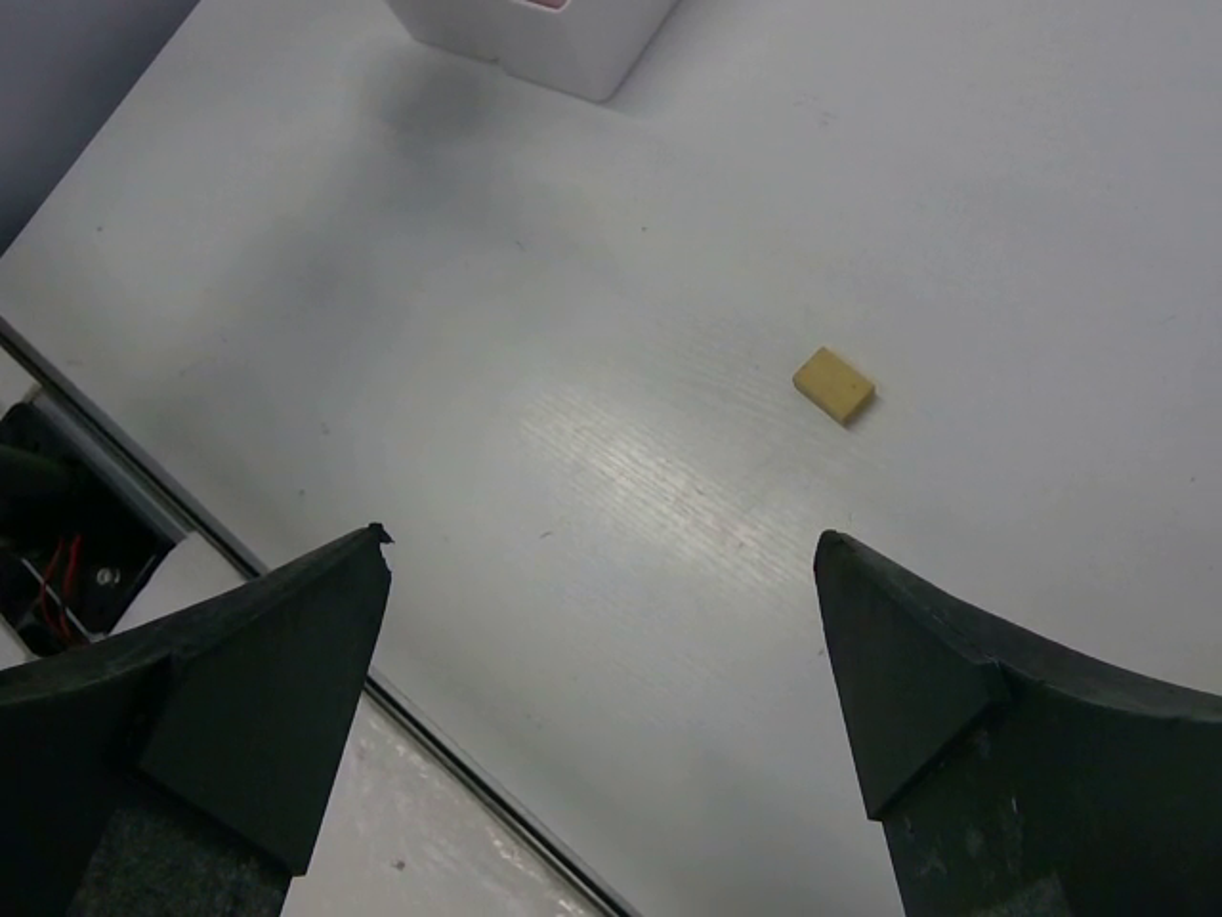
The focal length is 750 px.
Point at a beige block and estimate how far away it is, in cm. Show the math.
Pixel: (835, 383)
Edge pixels: (806, 361), (864, 410)
Size in pixels = sqrt((864 - 806)^2 + (410 - 361)^2) = 76 px
Physical size ≈ 3.6 cm
Depth = focal length * physical size / size in pixels = 750 * 3.6 / 76 = 35.5 cm
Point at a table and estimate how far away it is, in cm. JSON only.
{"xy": [575, 251], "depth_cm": 43.0}
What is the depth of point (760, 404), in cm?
36.8
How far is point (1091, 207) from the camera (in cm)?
34.7
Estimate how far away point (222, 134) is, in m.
0.564
